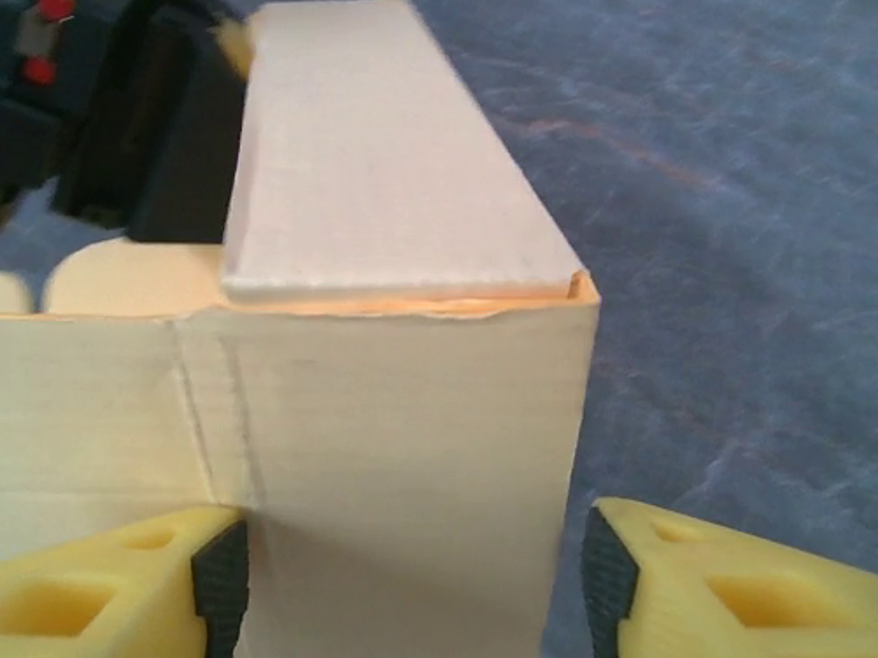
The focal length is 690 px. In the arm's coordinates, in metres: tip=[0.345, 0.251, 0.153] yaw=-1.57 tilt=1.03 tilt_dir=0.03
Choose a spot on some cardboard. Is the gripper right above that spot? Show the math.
Cardboard: at (389, 420)
Going straight down, the gripper lands at: (412, 531)
Error right in the image ≈ -0.002 m
Error up in the image ≈ 0.007 m
Image right, in the arm's axes = (cos(yaw), sin(yaw)) = (cos(-1.57), sin(-1.57)) = (0.001, -1.000)
Image up, in the arm's axes = (-sin(yaw), cos(yaw)) = (1.000, 0.001)
Move = error right × image right + error up × image up = -0.002 × (0.001, -1.000) + 0.007 × (1.000, 0.001) = (0.007, 0.002) m
Goal = tip + move = (0.345, 0.251) + (0.007, 0.002) = (0.352, 0.253) m
Length of the move = √(0.007² + 0.002²) = 0.007 m
Lined up (within 0.02 m)? 0.007 < 0.02, so yes
